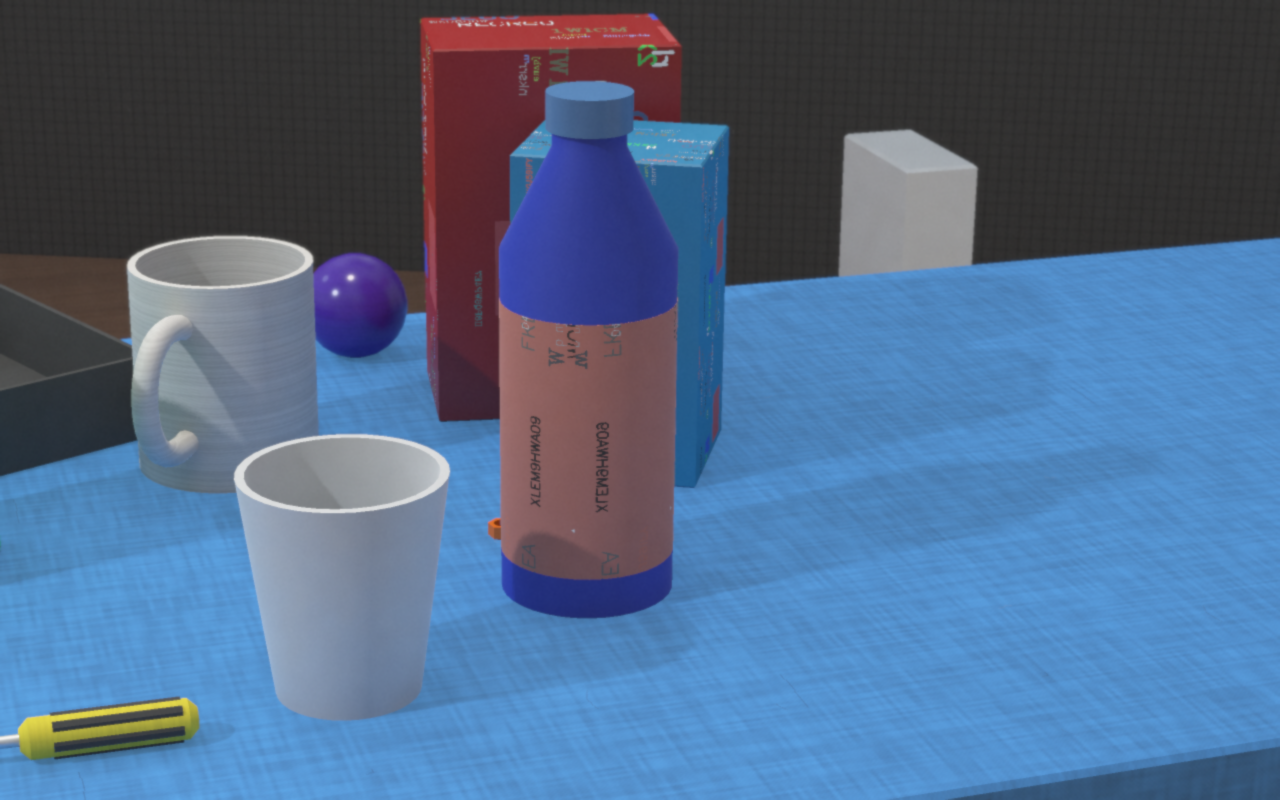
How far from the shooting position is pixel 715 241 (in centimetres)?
98.3

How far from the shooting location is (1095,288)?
124.2 cm

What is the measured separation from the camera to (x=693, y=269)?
94.8 centimetres

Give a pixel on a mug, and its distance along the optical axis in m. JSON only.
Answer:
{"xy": [220, 356], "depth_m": 0.949}

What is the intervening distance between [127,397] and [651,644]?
0.944 feet

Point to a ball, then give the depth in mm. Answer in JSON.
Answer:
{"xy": [357, 305], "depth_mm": 1097}

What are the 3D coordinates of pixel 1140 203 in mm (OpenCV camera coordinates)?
(885, -347, 4325)

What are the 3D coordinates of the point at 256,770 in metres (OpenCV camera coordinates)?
(-0.118, 0.114, 0.755)

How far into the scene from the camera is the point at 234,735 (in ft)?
2.55

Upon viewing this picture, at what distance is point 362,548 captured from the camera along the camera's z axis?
0.76 m

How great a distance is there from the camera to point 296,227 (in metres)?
4.50

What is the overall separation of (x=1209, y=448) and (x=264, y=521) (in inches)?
17.55

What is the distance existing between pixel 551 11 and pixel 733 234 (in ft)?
1.69

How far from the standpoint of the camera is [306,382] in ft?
3.21

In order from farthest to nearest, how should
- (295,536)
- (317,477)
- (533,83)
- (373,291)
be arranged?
(373,291), (533,83), (317,477), (295,536)

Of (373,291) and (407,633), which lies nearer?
(407,633)

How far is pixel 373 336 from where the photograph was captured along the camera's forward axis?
1105mm

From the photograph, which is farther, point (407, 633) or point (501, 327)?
point (501, 327)

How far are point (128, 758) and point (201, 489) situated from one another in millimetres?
220
